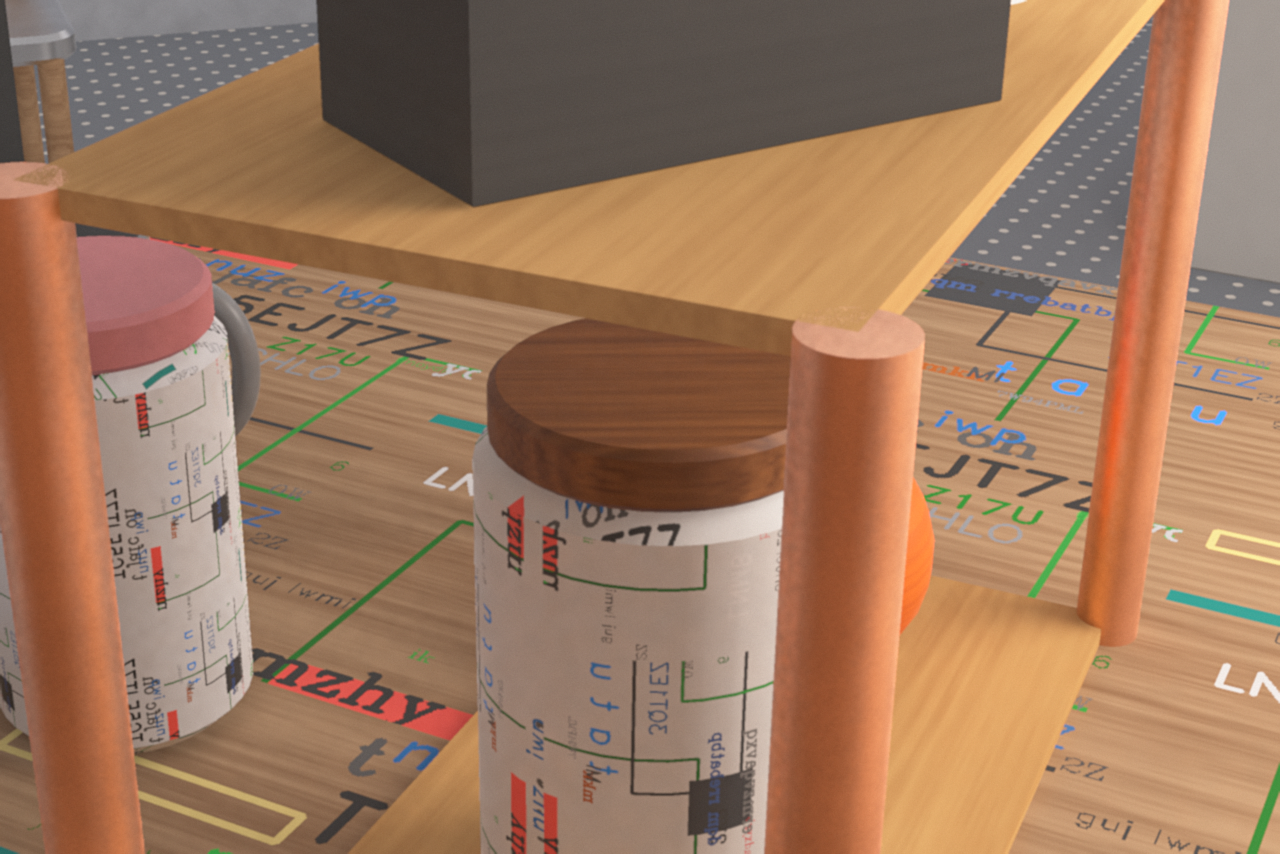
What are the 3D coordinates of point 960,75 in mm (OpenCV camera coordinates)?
(64, -70, 404)

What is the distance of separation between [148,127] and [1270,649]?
41.0 cm

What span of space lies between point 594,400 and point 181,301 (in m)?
0.148

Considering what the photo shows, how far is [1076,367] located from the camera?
83.9 cm

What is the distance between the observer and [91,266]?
0.557m

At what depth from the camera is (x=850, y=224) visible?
0.346 meters

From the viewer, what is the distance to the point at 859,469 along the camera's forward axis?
0.303 meters

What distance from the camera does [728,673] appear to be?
444 mm

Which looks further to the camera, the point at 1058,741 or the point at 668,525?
the point at 1058,741

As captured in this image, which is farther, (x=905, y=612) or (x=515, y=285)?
(x=905, y=612)

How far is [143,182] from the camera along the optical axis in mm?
359

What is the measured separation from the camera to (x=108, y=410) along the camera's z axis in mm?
529

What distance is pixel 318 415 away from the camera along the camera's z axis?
0.786 meters

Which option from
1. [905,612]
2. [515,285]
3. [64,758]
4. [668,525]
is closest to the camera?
[515,285]

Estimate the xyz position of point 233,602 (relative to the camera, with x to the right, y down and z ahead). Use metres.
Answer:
(-0.117, 0.051, 0.583)

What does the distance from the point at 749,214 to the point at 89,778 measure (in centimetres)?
17.6

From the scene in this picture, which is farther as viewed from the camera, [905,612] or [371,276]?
[905,612]

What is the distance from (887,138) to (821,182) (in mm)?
30

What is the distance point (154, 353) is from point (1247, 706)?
0.339 meters

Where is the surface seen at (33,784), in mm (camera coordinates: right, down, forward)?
(-170, 100, 568)

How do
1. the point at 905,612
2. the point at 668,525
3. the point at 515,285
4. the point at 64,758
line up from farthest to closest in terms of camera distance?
the point at 905,612
the point at 668,525
the point at 64,758
the point at 515,285

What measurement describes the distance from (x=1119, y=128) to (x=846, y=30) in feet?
10.320

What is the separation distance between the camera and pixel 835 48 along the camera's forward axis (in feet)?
1.255
